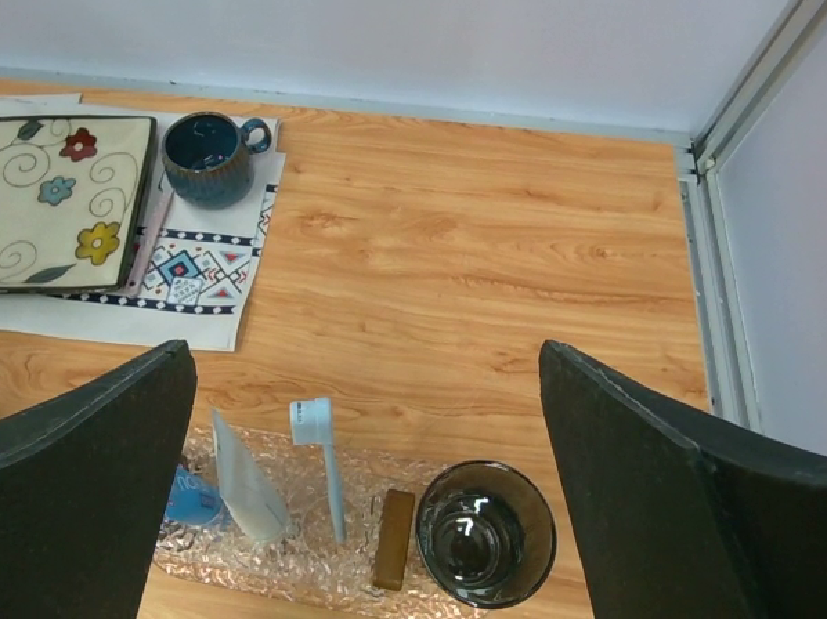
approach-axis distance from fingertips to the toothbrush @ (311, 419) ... 58 mm
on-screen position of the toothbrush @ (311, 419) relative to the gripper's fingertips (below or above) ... below
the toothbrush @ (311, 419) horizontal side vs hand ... left
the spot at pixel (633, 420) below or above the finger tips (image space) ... below
